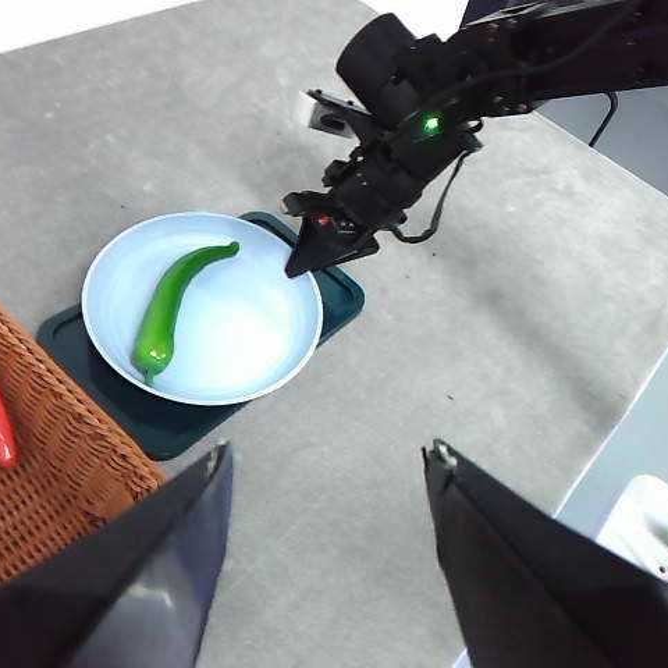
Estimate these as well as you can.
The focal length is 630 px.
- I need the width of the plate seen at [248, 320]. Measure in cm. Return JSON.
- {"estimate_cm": 20.5}
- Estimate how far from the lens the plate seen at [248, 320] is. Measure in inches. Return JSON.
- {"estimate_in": 22.8}
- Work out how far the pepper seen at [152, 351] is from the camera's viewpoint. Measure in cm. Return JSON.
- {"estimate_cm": 50.9}
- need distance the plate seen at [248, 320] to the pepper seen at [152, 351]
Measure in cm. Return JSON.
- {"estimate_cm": 10.2}
